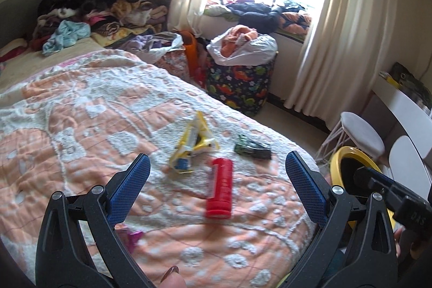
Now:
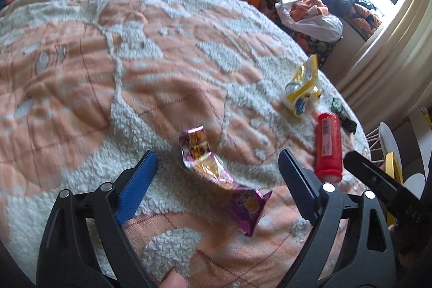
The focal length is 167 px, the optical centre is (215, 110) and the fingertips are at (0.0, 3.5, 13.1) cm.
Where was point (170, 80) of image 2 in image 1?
[88, 172]
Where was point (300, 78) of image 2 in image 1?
[186, 139]
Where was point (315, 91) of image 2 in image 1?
[203, 144]
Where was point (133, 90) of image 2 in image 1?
[72, 181]
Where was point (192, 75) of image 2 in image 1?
[101, 166]
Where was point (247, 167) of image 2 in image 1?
[139, 217]
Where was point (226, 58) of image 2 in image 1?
[126, 143]
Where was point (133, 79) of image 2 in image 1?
[71, 175]
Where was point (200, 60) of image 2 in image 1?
[107, 151]
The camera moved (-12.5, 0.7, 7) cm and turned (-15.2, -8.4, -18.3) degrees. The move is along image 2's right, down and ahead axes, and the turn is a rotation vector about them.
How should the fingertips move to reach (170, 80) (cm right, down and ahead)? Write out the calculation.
Match in image 1: (88, 172)
Lens distortion: too large to triangulate
Depth: about 13.9 cm
Right of the camera: about -3.9 cm
Down from the camera: about -2.6 cm
From the fingertips = (right, down, depth) - fingertips = (-3.9, -2.6, 13.9) - (0.0, 3.5, 13.1) = (-3.9, -6.1, 0.8) cm
Between the fingers? no
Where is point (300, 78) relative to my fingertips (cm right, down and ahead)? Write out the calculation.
Match in image 1: (186, 139)
Lens distortion: too large to triangulate
Depth: about 19.7 cm
Right of the camera: about 11.1 cm
Down from the camera: about -4.2 cm
From the fingertips = (right, down, depth) - fingertips = (11.1, -4.2, 19.7) - (0.0, 3.5, 13.1) = (11.1, -7.7, 6.6) cm
Between the fingers? no
